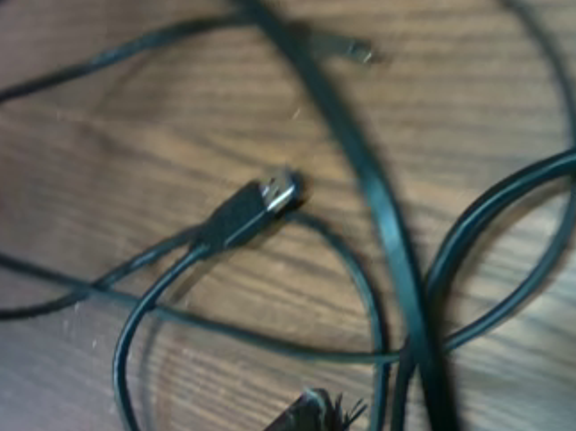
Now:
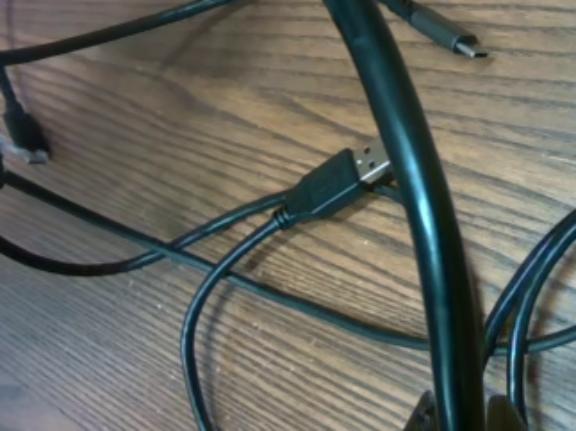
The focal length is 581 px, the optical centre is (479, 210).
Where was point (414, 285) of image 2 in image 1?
[325, 301]
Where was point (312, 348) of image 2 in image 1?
[240, 370]
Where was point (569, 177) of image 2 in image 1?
[455, 192]
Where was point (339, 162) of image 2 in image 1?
[247, 194]
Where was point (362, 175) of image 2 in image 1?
[268, 204]
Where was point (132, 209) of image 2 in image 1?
[63, 252]
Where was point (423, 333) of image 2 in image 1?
[337, 347]
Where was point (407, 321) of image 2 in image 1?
[321, 337]
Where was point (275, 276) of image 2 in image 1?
[200, 305]
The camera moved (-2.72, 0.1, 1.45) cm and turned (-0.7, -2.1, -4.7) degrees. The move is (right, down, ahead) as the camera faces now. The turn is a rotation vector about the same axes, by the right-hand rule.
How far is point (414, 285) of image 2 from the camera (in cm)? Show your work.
Match in image 1: (325, 301)
Lens distortion: small
Corrected for the turn = (325, 301) rotated by (0.7, 2.1, 4.7) degrees = (341, 281)
Parallax in x = 341 - 414 = -73 px
Pixels from centre = 341 - 479 = -138 px
Depth = (focal length · move right - pixels from centre · move ahead) / parallax = (581 · (-2.72) - (-138) · 1.45) / (-73) = (-1580.32 - (-200.1)) / (-73) = -1380.22 / (-73) = 18.9 cm
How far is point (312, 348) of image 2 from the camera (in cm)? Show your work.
Match in image 1: (240, 370)
Lens distortion: small
Corrected for the turn = (240, 370) rotated by (0.7, 2.1, 4.7) degrees = (253, 341)
Parallax in x = 253 - 312 = -59 px
Pixels from centre = 253 - 479 = -226 px
Depth = (focal length · move right - pixels from centre · move ahead) / parallax = (581 · (-2.72) - (-226) · 1.45) / (-59) = (-1580.32 - (-327.7)) / (-59) = -1252.62 / (-59) = 21.2 cm
